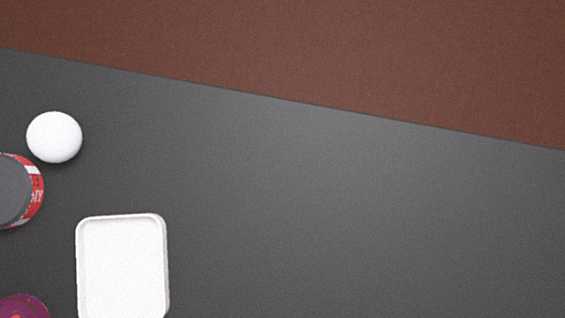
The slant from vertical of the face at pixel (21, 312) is 0 degrees.
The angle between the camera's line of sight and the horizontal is 87 degrees.
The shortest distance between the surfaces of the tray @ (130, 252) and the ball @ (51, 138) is 0.07 m.
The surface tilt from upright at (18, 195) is 90 degrees.
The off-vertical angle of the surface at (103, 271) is 90 degrees.
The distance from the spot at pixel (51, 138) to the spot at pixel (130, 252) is 0.15 m.
